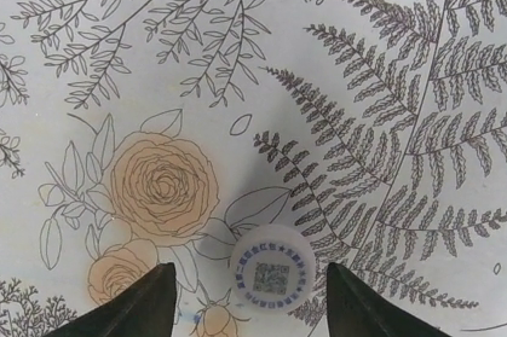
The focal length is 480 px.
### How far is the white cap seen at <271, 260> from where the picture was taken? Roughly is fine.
The depth is 17 cm.

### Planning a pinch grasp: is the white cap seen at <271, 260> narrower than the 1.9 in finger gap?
yes

